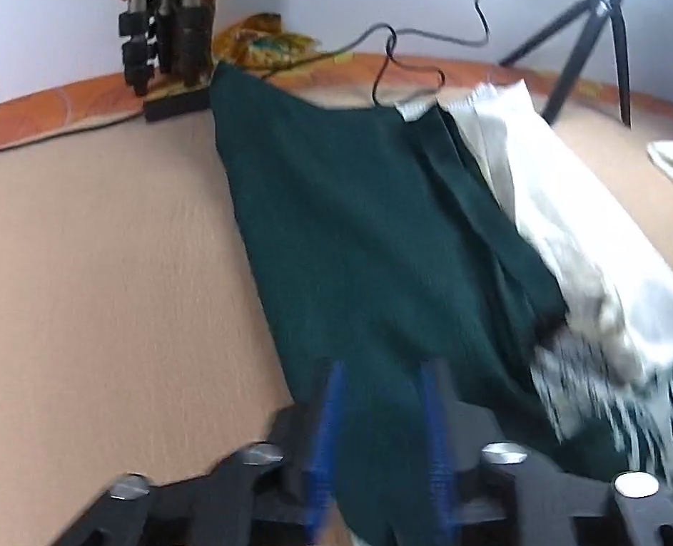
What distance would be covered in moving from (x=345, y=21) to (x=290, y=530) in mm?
441

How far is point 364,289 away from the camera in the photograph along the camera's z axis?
0.683 ft

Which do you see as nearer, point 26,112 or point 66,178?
point 66,178

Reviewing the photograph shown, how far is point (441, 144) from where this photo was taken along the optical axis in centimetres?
28.3

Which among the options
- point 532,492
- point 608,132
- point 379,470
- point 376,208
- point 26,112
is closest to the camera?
point 532,492

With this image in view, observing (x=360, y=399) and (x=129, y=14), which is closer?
(x=360, y=399)

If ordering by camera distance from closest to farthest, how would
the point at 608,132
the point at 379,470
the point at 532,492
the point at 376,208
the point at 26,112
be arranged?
the point at 532,492 < the point at 379,470 < the point at 376,208 < the point at 26,112 < the point at 608,132

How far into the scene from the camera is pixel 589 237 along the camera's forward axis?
26.2 cm

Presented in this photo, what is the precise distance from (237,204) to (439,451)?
19.1 centimetres

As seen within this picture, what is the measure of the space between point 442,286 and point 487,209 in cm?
6.3

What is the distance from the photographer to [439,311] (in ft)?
0.669

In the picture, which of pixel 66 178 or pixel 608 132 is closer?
pixel 66 178

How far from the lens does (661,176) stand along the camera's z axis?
1.214ft

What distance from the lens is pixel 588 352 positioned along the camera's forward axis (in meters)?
0.198

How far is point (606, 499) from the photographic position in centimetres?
6.0

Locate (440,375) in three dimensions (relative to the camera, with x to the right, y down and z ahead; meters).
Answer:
(0.026, 0.026, 0.106)

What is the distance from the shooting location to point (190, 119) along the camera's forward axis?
0.990ft

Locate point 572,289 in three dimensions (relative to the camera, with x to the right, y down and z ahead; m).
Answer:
(0.127, 0.010, 0.214)

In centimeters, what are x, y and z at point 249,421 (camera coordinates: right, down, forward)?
(-3.6, 6.0, 16.8)

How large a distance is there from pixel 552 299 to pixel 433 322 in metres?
0.064

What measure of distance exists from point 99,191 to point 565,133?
1.356 ft

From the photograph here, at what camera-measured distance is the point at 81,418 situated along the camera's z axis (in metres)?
0.157

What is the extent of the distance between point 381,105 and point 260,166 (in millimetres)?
143
